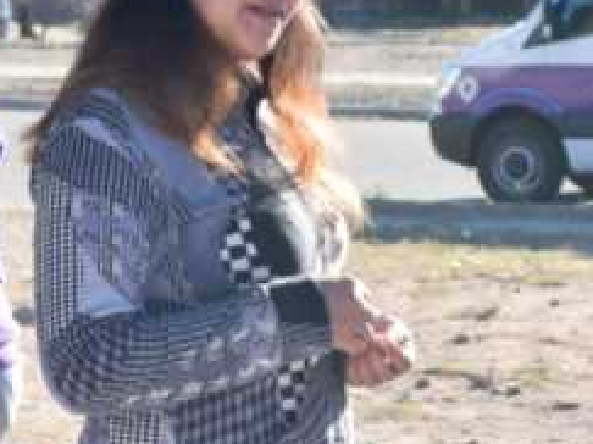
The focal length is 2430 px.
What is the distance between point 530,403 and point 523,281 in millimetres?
3488

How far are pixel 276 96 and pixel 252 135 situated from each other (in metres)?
0.11

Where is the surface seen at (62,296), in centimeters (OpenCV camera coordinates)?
(-29, 9, 297)

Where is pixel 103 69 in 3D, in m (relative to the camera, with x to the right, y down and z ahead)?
(-0.24, -0.19, 3.06)

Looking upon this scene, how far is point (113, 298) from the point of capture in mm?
2946

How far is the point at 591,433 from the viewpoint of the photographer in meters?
9.12

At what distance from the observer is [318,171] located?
326 cm

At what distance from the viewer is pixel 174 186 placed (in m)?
3.00

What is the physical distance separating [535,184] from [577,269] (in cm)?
422

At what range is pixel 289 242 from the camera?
308 centimetres

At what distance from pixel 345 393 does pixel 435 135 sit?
15100 millimetres

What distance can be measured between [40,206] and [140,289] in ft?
0.60

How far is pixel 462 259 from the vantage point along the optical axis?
1410cm

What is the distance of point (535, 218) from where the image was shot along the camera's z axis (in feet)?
54.6

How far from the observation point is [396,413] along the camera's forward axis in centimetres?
942

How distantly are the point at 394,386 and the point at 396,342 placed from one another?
704cm

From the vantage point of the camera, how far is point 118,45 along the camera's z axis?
308cm

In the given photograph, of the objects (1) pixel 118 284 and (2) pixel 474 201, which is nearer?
(1) pixel 118 284

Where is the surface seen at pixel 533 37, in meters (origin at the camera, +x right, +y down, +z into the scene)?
(1.72, -1.34, 17.68)
